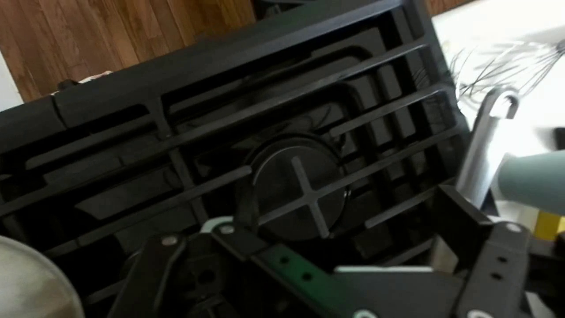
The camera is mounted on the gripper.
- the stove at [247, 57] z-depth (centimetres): 30.9
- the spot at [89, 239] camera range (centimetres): 28.3
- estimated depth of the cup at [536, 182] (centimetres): 35.6
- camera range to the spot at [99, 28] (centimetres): 108.3
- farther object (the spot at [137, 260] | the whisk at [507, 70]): whisk at [507, 70]
